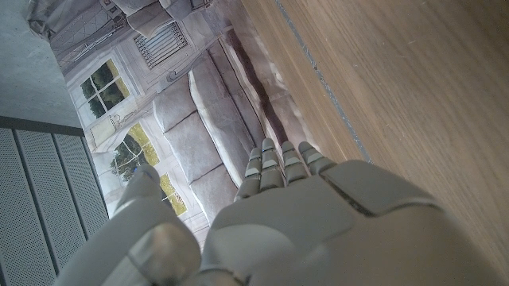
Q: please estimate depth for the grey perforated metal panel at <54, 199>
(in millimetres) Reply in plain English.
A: Seen from the camera, the grey perforated metal panel at <54, 199> lies at a depth of 1089 mm.
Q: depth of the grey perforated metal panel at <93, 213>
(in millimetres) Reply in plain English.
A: The camera is separated from the grey perforated metal panel at <93, 213> by 1239 mm.
